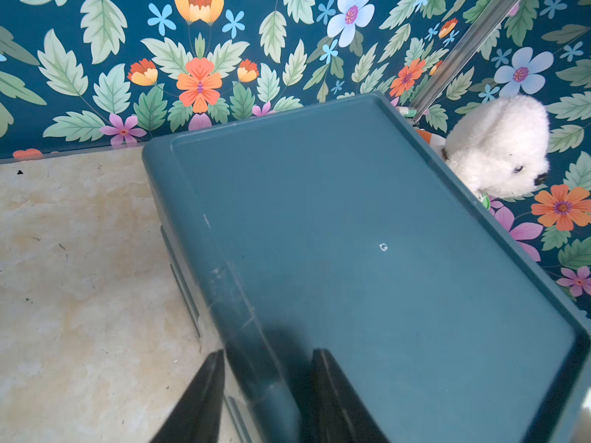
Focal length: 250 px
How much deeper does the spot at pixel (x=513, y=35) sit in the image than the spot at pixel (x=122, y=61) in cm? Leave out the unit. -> 25.9
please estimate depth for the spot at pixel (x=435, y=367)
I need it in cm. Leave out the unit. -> 11.7
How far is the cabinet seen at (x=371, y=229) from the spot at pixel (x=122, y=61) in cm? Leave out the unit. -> 36.6
